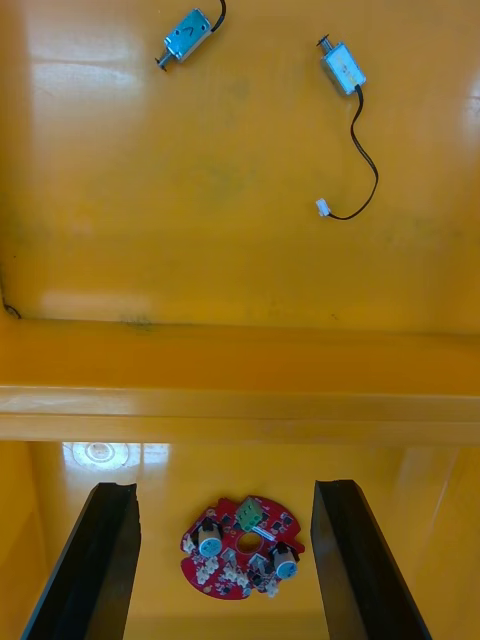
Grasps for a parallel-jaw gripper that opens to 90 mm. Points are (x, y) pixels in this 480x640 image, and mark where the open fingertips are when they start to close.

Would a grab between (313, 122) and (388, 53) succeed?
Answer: Yes

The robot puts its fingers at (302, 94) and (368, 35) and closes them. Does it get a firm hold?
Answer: Yes

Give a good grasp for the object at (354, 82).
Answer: [[308, 91], [363, 40]]

